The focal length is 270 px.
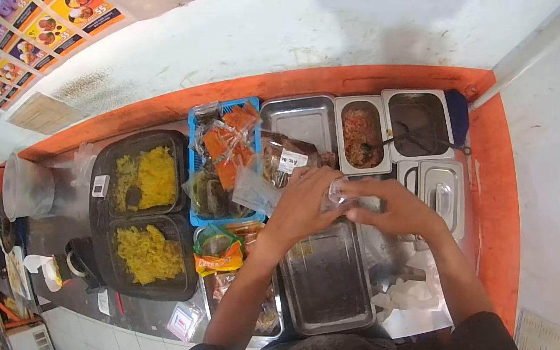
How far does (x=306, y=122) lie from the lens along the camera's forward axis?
67.9 cm

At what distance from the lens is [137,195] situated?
68.0 centimetres

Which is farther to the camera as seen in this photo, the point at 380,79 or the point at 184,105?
the point at 184,105

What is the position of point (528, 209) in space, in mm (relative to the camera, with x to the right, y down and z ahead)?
(506, 73, 363)

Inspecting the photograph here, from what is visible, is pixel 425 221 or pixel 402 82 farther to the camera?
pixel 402 82

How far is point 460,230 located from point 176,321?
2.606 feet

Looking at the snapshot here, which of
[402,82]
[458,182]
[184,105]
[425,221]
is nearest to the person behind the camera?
[425,221]

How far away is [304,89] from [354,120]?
0.497 feet

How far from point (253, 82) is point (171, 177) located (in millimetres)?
334

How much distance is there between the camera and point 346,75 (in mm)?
549

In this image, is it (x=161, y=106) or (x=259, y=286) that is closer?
(x=259, y=286)

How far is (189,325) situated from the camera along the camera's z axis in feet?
2.133

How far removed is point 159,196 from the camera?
68.0 cm

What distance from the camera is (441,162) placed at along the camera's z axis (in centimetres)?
48.9

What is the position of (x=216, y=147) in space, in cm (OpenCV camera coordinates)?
(-16.4, -6.9, 66.1)

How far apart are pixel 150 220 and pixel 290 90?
0.527 m

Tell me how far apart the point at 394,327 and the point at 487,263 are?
1.629m

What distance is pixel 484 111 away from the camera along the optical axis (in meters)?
0.508

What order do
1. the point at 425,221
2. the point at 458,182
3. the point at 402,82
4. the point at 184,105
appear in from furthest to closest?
the point at 184,105 > the point at 402,82 > the point at 458,182 > the point at 425,221

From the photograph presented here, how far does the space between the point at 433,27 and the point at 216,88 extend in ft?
1.578

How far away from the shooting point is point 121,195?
2.394 feet

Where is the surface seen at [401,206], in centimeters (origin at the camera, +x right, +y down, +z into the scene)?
(16.6, 4.4, 33.6)

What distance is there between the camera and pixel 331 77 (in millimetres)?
562
